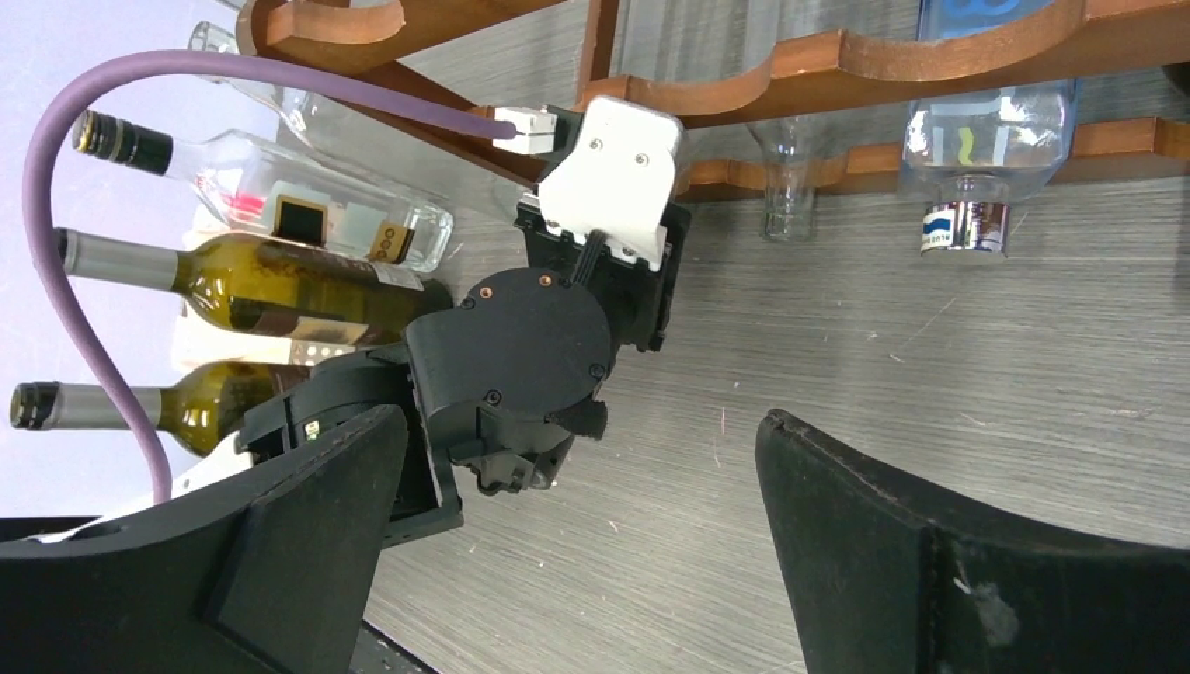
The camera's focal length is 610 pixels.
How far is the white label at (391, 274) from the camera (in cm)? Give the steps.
Real span ~ 4.0 cm
Edge pixels: (375, 271), (420, 280)
Apparent span = sqrt((420 - 375)**2 + (280 - 271)**2) = 46 px
Depth = focal length * real span / apparent span = 610 * 4.0 / 46 = 53.0 cm
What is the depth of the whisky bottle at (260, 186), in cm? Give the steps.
Real span ~ 6.9 cm
Edge pixels: (248, 231), (273, 144)
Apparent span = sqrt((273 - 248)**2 + (231 - 144)**2) = 91 px
Depth = focal length * real span / apparent span = 610 * 6.9 / 91 = 46.3 cm
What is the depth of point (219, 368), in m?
0.427
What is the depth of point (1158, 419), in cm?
26.9
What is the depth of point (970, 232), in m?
0.255
